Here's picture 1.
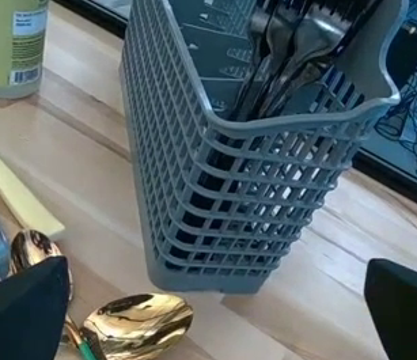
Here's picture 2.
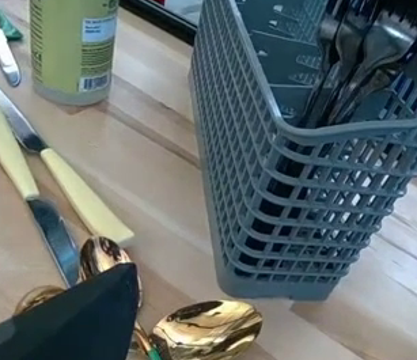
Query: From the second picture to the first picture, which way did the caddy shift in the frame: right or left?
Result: left
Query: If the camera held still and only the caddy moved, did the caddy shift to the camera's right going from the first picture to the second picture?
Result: yes
